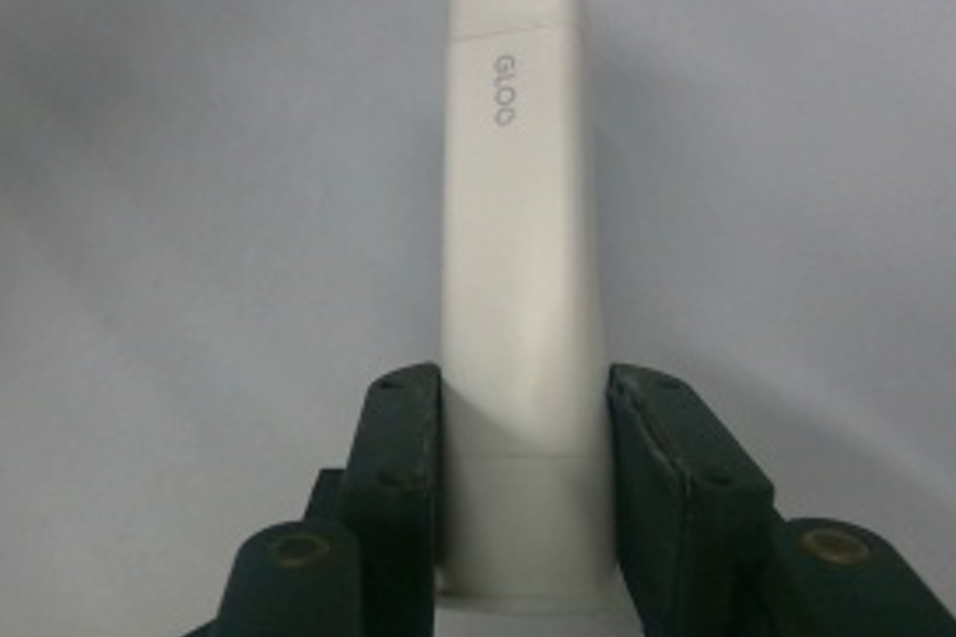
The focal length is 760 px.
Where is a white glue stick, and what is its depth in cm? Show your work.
Location: (516, 299)
Endpoints: (442, 288), (597, 288)
Apparent size = 597 - 442 = 155 px
Real size ≈ 1.8 cm
Distance = focal length · real size / apparent size = 760 · 1.8 / 155 = 8.8 cm
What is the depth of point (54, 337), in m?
0.162
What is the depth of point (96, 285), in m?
0.161
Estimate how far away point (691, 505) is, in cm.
6.8
